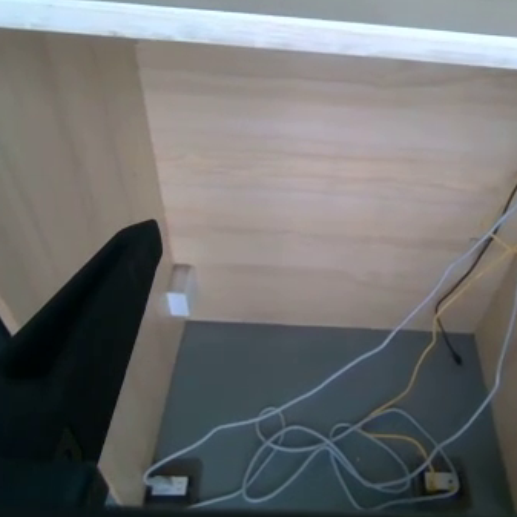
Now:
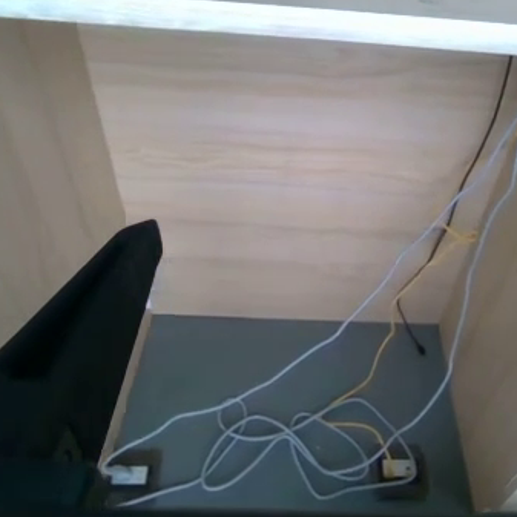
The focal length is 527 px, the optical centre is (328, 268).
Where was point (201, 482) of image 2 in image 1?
[242, 493]
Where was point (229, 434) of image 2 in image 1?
[268, 445]
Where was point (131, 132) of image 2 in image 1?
[179, 140]
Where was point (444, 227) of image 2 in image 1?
[491, 237]
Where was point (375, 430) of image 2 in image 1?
[417, 442]
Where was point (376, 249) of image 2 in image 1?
[418, 258]
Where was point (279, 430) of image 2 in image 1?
[319, 441]
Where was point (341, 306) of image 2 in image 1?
[380, 314]
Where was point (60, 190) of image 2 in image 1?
[117, 201]
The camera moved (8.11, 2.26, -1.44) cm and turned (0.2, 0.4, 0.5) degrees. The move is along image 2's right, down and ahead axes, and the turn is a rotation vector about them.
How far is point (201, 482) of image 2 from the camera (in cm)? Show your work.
Match in image 1: (242, 493)
Lens distortion: small
Without the rotation = (242, 493) rotated by (-0.2, -0.4, -0.5) degrees = (240, 496)
Shift in x = 240 − 201 = 39 px
Pixels from centre = 240 − 328 = -88 px
Depth = (focal length × move right − pixels from centre × move ahead) / shift = (527 × 8.11 − (-88) × (-1.44)) / 39 = (4273.97 − 126.72) / 39 = 4147.25 / 39 = 106.3 cm
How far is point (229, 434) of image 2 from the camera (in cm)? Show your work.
Match in image 1: (268, 445)
Lens distortion: small
Without the rotation = (268, 445) rotated by (-0.2, -0.4, -0.5) degrees = (266, 448)
Shift in x = 266 − 229 = 37 px
Pixels from centre = 266 − 328 = -62 px
Depth = (focal length × move right − pixels from centre × move ahead) / shift = (527 × 8.11 − (-62) × (-1.44)) / 37 = (4273.97 − 89.28) / 37 = 4184.69 / 37 = 113.1 cm
